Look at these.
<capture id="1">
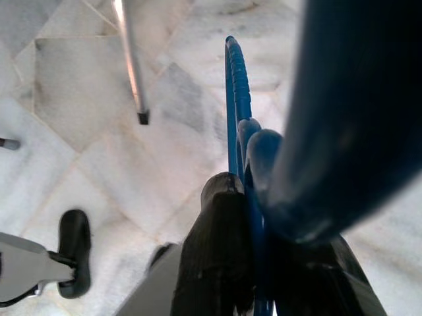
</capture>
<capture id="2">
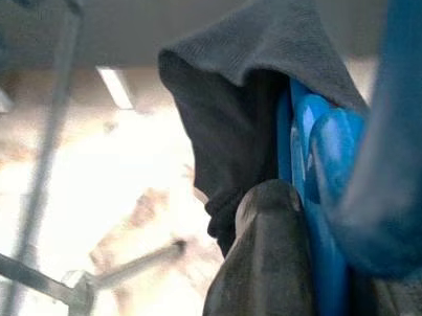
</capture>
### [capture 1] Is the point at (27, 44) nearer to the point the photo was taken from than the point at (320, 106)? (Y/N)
N.

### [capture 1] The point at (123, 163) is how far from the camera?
658 millimeters.

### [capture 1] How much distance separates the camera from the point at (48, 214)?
647 millimeters.

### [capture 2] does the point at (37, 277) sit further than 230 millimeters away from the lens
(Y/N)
Y.

